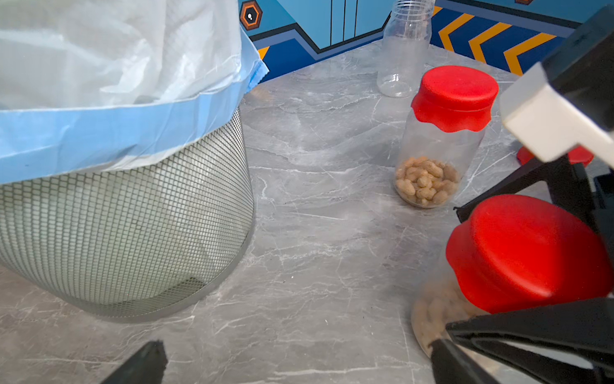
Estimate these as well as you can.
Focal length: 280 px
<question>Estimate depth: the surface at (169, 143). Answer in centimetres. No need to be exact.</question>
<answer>approximately 14 centimetres</answer>
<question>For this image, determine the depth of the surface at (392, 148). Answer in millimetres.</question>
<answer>approximately 413 millimetres</answer>
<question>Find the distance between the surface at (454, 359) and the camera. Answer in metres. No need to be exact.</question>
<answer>approximately 0.08 metres</answer>
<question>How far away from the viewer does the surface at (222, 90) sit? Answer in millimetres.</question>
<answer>approximately 160 millimetres</answer>
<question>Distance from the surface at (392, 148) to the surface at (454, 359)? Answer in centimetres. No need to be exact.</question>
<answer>approximately 35 centimetres</answer>
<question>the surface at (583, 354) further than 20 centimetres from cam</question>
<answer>nope</answer>
